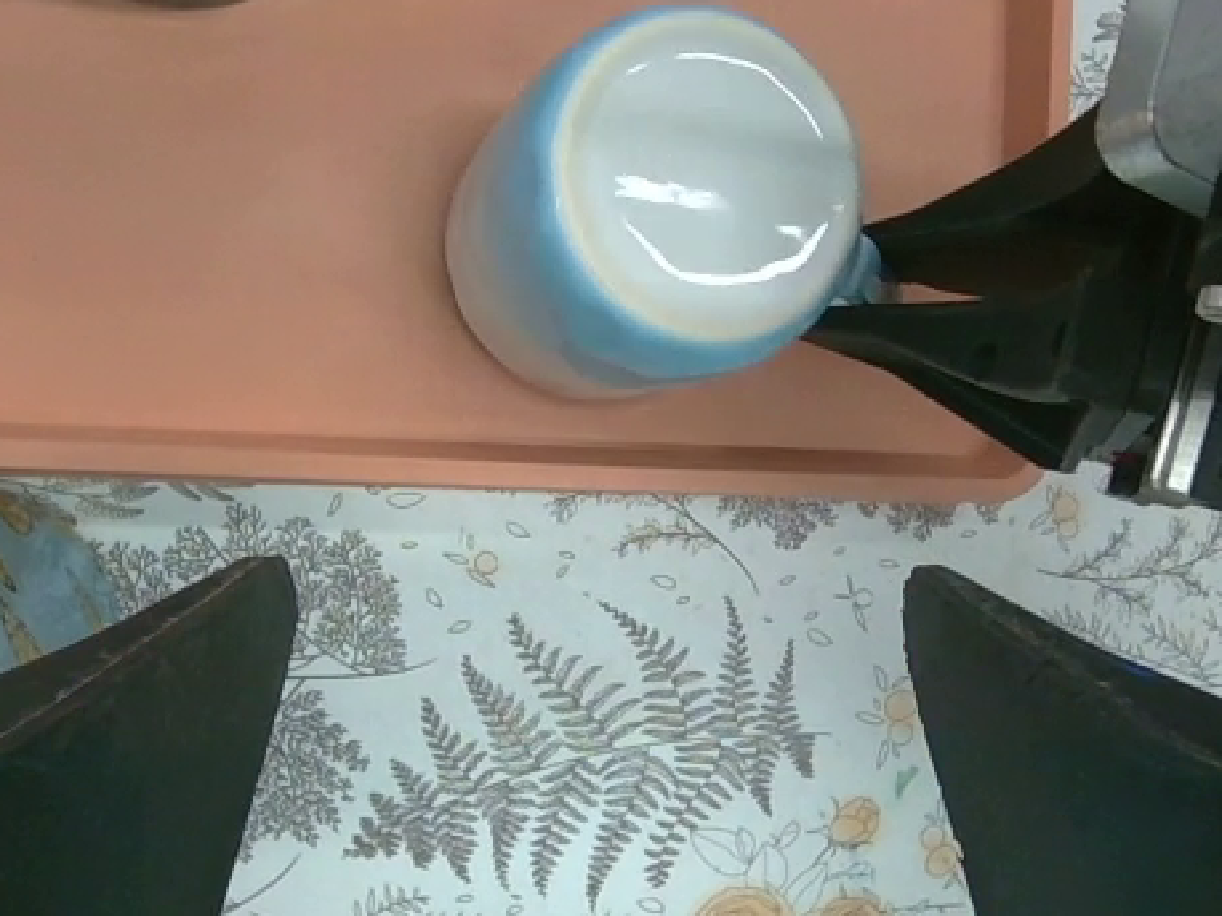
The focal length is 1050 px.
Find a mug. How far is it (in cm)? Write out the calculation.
Position in the image: (658, 214)
Edge pixels: (613, 22), (688, 382)
Size in the image = sqrt((688 - 613)**2 + (382 - 22)**2) = 368 px
Real size ~ 7.8 cm
Distance from the camera = focal length * real size / size in the image = 1050 * 7.8 / 368 = 22.3 cm
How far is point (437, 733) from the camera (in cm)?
32.7
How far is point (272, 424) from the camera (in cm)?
29.5
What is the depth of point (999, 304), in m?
0.211
